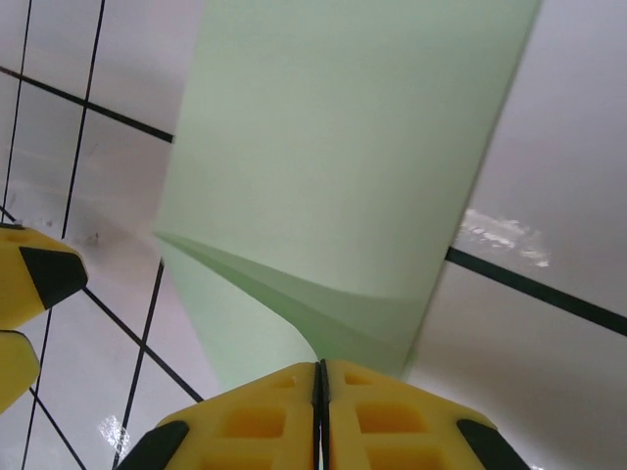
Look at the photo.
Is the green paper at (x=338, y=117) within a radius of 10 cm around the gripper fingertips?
yes
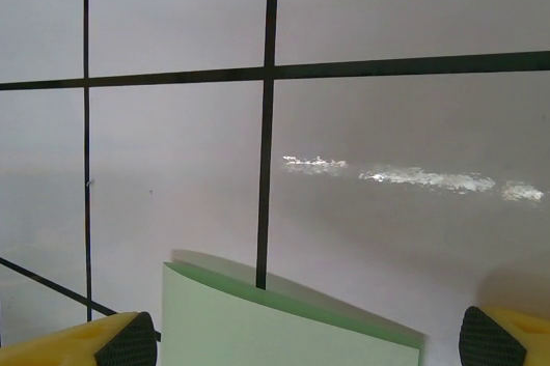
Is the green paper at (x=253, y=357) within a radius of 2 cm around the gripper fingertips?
no
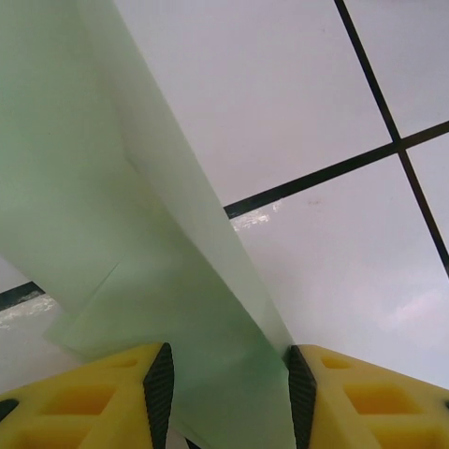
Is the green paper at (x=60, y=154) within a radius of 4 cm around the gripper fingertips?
no
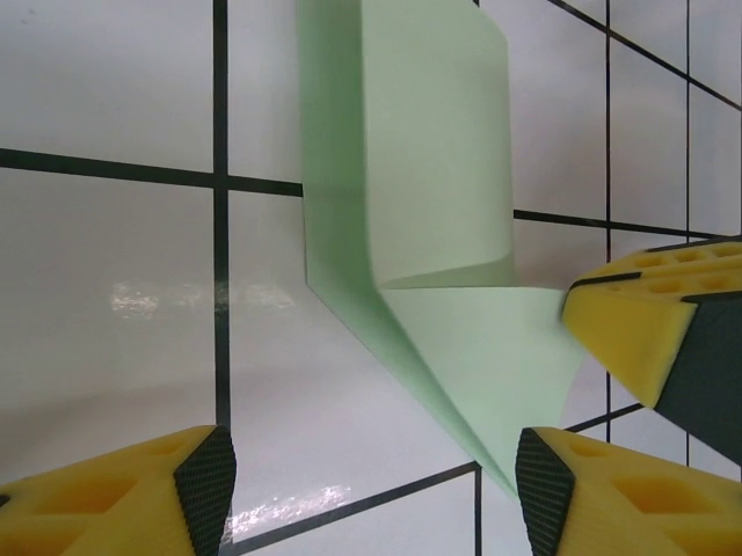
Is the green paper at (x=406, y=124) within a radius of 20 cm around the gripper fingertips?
yes
